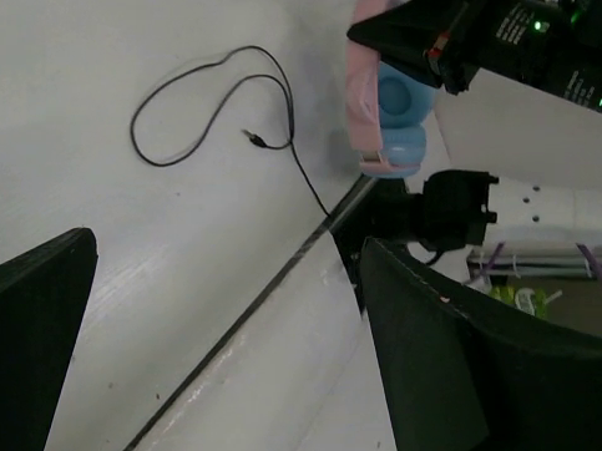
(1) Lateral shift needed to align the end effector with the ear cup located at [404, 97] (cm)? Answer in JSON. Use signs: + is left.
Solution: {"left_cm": -16.8}
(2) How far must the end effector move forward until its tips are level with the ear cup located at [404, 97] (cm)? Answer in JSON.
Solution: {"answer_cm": 31.4}
